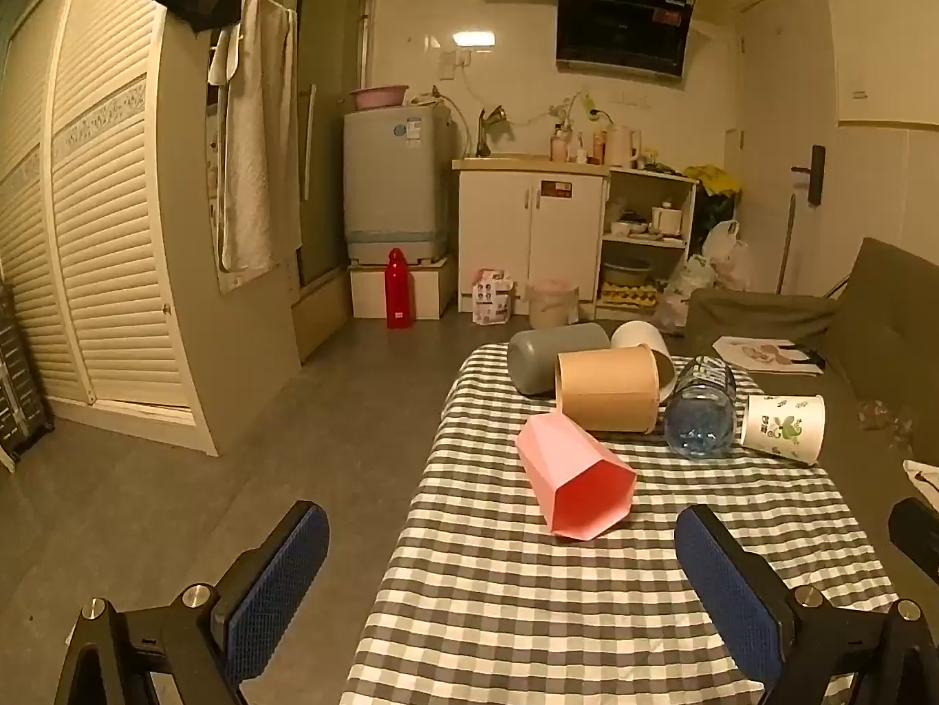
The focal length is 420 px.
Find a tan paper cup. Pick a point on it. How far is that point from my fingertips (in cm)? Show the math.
Where the fingertips would meet: at (500, 496), depth ≈ 13.1 cm
Tan paper cup: at (609, 389), depth ≈ 36.4 cm
Ahead = object depth - fingertip depth = 36.4 - 13.1 = 23.3 cm
Right of the fingertips ≈ 9.6 cm
Down from the fingertips ≈ -3.2 cm
Straight-line distance = sqrt(ahead^2 + right^2 + down^2) = sqrt(23.3^2 + 9.6^2 + (-3.2)^2) = 25.4 cm
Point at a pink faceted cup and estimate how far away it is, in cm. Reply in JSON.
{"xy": [576, 483], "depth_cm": 26.2}
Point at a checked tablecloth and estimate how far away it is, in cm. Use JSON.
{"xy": [556, 638], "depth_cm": 21.4}
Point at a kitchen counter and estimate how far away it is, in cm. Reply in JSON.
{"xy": [530, 166], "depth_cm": 183.2}
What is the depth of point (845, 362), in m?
0.975
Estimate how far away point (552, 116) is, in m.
2.022
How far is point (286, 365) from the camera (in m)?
1.497
